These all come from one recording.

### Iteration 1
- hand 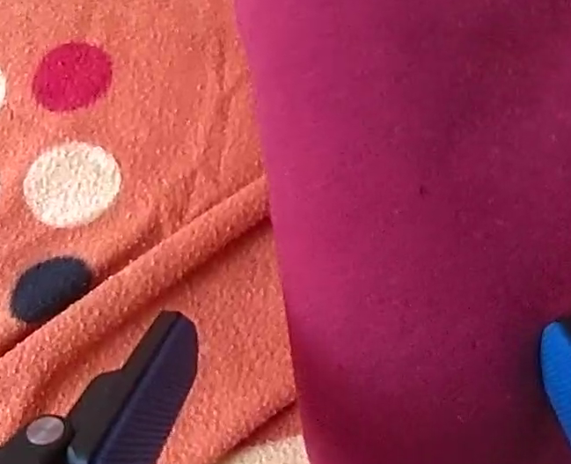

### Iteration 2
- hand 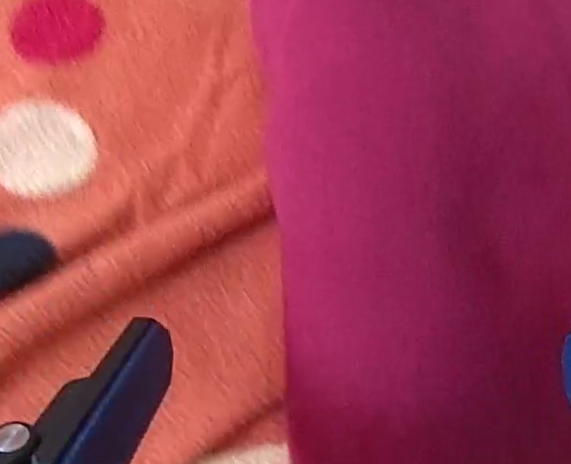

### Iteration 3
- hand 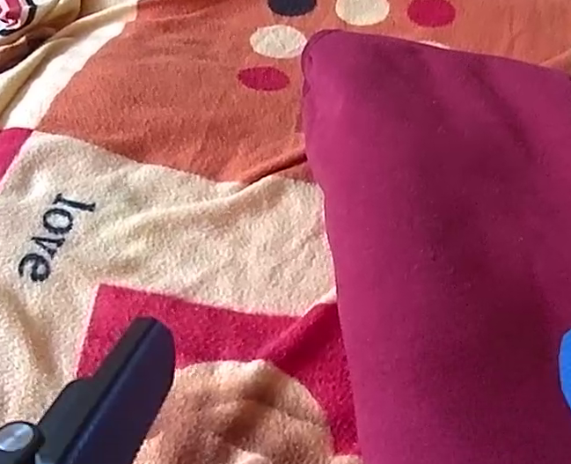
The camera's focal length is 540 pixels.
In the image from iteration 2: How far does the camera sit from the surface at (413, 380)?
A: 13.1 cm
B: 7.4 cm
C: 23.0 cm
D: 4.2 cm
A
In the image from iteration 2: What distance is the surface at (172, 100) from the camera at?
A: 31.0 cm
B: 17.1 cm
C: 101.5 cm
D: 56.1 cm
B
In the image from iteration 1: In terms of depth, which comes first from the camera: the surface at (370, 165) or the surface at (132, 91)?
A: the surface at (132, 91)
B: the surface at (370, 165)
B
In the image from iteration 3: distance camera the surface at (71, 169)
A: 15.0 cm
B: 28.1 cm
B
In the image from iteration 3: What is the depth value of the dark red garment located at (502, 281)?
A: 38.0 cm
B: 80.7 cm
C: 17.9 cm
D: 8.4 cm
C
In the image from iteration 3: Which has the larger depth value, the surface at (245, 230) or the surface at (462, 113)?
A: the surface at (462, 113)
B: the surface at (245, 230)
B
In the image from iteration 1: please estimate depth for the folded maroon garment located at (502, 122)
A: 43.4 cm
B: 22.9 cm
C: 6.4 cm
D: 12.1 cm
D
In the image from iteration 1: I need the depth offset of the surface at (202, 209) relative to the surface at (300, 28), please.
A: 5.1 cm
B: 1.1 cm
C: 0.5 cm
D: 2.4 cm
A
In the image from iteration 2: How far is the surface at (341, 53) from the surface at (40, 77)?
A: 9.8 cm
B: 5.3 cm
A
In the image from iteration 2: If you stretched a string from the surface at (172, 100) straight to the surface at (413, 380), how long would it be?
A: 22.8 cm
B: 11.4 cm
B
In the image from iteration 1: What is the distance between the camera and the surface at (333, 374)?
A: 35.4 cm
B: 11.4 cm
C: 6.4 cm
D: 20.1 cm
B
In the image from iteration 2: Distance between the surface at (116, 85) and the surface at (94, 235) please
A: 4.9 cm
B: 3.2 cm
A
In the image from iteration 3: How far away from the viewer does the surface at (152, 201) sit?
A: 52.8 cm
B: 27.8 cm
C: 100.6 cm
B
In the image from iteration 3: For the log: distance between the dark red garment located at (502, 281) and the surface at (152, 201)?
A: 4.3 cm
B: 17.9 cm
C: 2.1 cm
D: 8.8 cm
B
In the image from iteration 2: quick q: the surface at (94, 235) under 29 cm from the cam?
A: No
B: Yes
B
